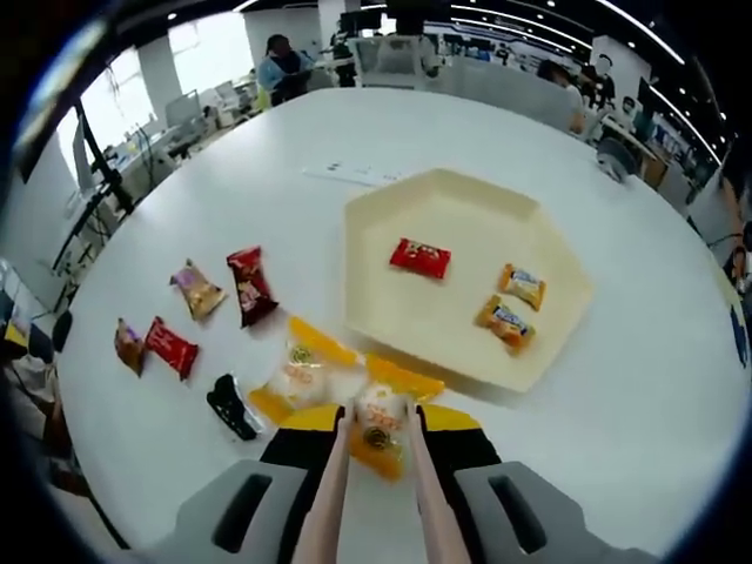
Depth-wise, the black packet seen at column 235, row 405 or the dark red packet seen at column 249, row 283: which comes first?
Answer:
the black packet
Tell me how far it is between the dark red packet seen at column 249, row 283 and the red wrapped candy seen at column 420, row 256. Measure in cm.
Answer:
14.0 centimeters
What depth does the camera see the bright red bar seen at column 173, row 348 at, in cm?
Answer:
15.3 centimeters
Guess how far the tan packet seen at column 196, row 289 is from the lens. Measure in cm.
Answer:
18.2 centimeters
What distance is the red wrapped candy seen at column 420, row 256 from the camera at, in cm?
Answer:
19.2 centimeters
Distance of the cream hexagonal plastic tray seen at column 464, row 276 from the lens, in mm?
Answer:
192 millimeters
